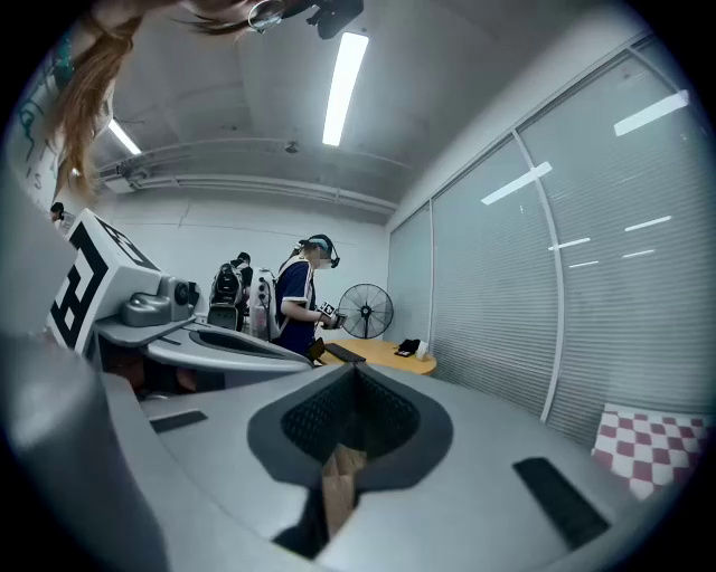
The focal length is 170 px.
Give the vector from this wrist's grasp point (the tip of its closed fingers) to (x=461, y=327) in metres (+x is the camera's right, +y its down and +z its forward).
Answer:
(0.820, 0.305, 1.067)

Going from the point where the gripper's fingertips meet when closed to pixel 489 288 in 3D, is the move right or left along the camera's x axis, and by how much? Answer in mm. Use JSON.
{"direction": "right", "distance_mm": 907}

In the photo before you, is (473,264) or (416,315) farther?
(416,315)

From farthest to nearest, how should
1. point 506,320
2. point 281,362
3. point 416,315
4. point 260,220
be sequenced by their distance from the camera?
point 260,220, point 416,315, point 506,320, point 281,362

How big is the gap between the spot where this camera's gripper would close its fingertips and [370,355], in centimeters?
124.8

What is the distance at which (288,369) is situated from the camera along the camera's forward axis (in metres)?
0.096

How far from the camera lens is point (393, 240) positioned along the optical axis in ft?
8.849

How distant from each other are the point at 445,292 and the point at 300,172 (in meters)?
2.851

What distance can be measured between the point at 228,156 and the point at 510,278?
406.6 centimetres

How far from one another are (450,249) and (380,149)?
79.46 inches

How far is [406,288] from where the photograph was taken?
209.7 cm

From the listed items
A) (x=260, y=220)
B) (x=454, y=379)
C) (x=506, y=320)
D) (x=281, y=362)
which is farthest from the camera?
(x=260, y=220)

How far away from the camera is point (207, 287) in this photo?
2.250 metres

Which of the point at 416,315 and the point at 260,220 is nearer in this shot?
the point at 416,315

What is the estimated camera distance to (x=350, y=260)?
9.404 feet

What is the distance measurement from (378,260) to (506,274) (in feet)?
7.113

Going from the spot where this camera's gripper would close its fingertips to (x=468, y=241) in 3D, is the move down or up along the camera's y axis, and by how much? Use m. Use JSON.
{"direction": "up", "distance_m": 0.380}

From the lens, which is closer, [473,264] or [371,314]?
[473,264]

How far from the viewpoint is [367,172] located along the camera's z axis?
2504mm

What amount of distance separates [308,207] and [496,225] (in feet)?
9.157

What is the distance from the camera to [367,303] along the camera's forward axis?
249.9 centimetres

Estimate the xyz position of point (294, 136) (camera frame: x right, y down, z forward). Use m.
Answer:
(-0.912, -2.132, 1.938)

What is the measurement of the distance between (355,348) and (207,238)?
305.8 cm

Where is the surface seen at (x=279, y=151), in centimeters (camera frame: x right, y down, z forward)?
(-123.7, -208.0, 214.6)

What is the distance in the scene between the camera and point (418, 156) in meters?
1.994

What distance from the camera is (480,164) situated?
104.7 cm

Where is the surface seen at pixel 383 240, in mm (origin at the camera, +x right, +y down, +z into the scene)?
(479, -766, 3049)
